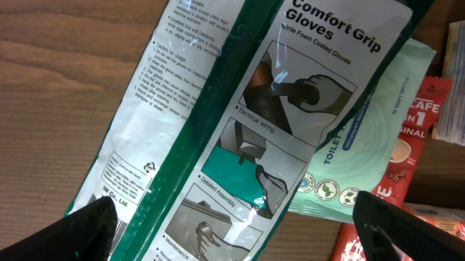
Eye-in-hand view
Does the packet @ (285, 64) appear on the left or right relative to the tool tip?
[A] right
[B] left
[A]

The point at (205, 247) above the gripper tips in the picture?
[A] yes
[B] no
[B]

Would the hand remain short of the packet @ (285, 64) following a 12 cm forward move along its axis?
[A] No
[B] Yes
[A]

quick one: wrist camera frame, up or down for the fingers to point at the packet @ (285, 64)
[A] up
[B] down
[A]

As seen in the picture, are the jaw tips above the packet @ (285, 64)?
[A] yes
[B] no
[B]

